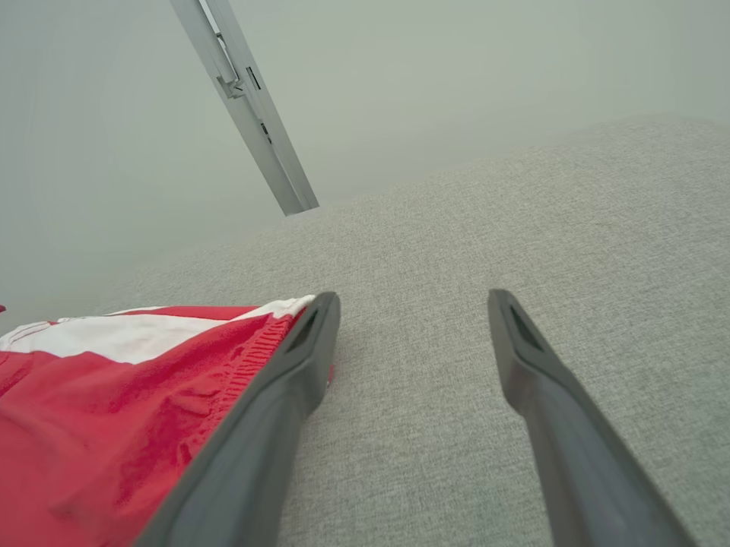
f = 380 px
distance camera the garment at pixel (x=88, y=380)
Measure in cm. 26
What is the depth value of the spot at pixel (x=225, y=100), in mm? 647
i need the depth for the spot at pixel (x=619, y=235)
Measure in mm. 234
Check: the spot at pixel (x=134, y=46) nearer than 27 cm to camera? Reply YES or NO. NO
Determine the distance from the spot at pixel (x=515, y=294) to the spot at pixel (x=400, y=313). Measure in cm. 7
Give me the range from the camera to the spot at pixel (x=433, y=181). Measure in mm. 395
